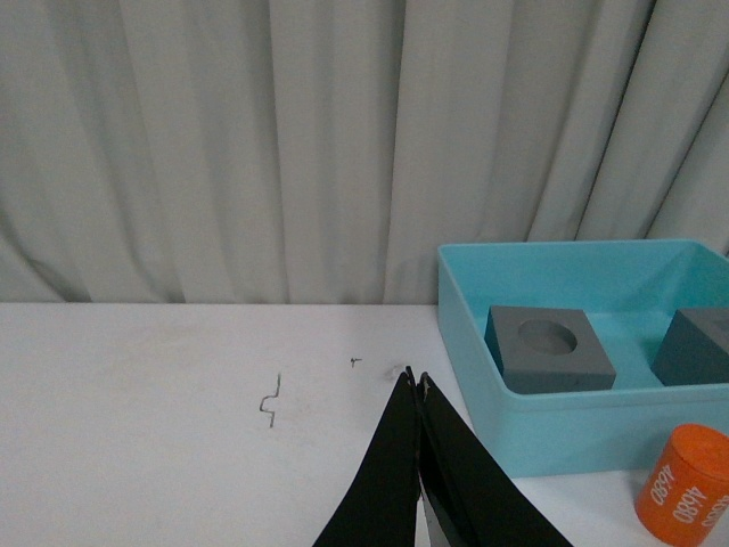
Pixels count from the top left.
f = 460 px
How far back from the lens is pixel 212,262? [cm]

Approximately 54.5 centimeters

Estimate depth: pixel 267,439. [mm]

Approximately 409 millimeters

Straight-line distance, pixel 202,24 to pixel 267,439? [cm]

Approximately 37.5 centimeters

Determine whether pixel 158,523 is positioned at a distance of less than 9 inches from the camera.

No

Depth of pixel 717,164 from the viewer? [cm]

Approximately 48.0 centimeters

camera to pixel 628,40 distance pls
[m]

Approximately 0.419 meters

